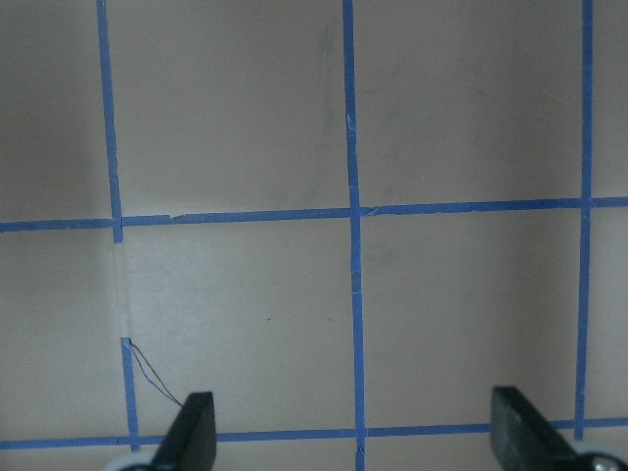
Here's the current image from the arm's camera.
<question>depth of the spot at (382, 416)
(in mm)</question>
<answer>Approximately 495 mm.</answer>
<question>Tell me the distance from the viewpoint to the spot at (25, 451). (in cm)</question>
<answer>Approximately 49.9 cm.</answer>
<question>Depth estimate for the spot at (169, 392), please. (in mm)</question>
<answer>Approximately 492 mm.</answer>
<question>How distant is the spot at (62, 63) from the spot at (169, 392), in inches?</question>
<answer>Approximately 14.1 in.</answer>
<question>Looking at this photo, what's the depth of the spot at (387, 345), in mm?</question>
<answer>Approximately 487 mm.</answer>
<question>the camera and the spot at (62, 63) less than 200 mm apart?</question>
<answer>No.</answer>
